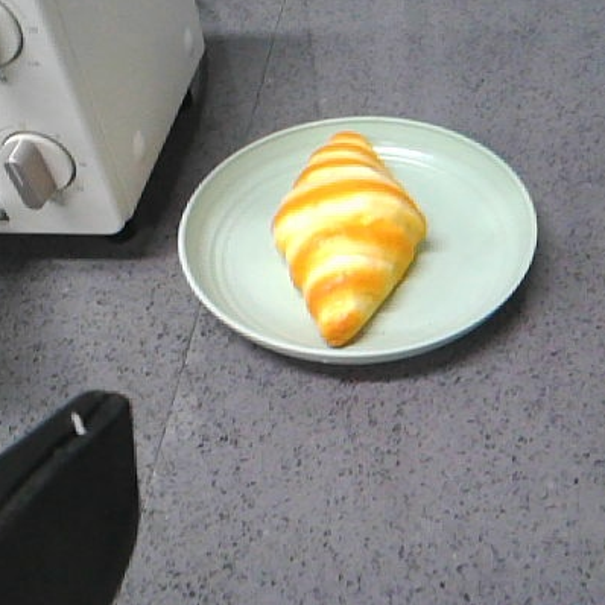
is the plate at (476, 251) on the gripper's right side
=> yes
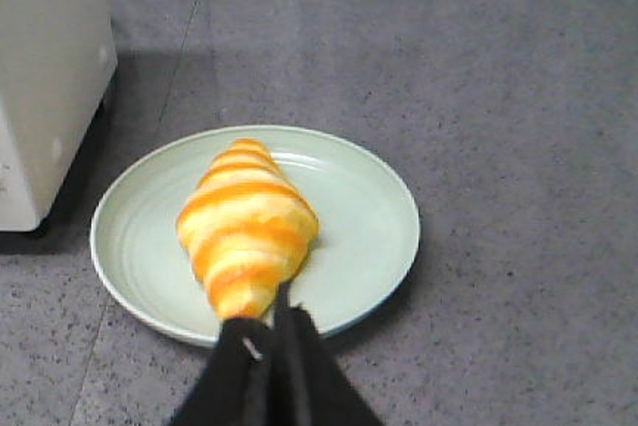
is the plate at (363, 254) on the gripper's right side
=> yes
